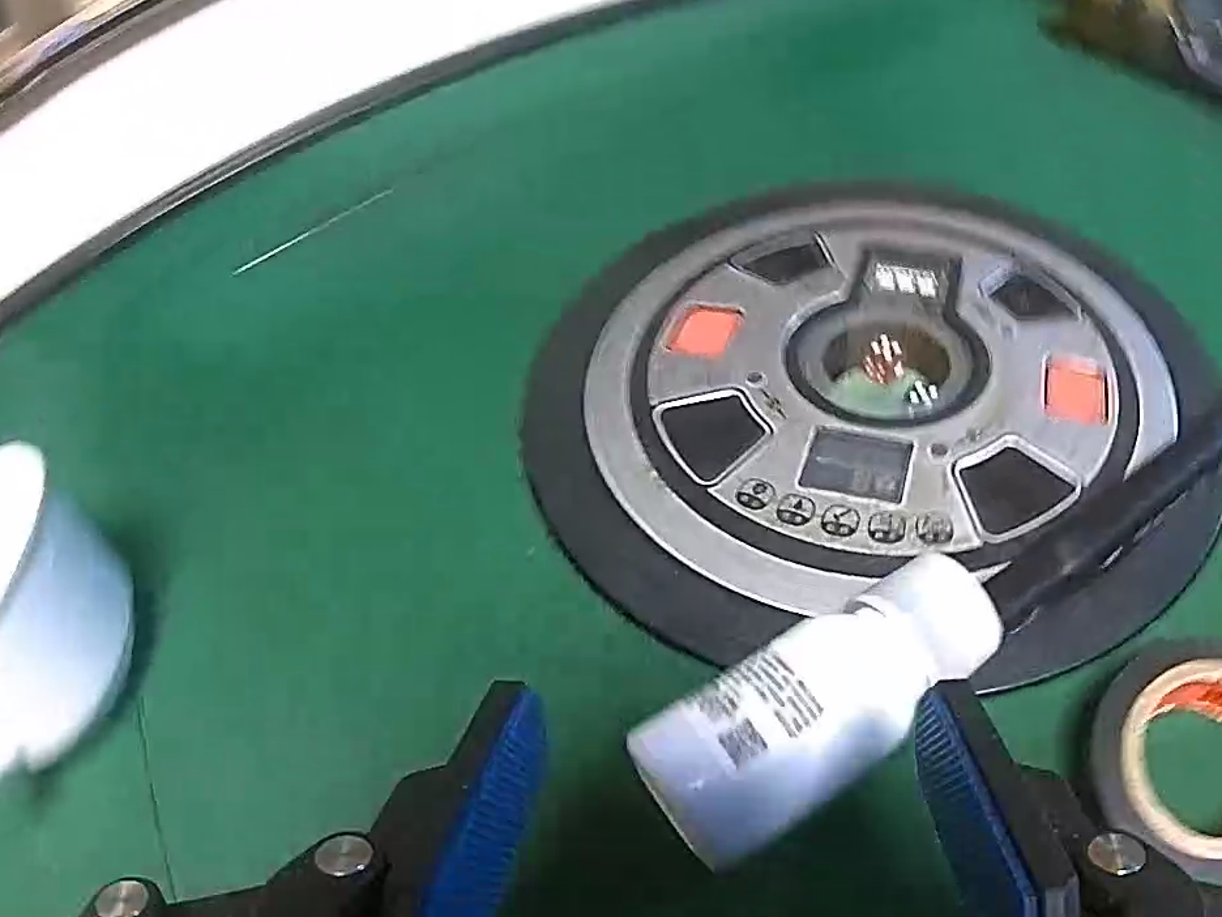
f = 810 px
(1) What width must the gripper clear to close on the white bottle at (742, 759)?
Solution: 3.2 cm
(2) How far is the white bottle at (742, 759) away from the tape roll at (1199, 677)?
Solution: 10.5 cm
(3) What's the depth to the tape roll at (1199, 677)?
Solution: 15.6 cm
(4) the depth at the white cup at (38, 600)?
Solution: 15.2 cm
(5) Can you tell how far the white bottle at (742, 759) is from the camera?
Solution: 14.4 cm
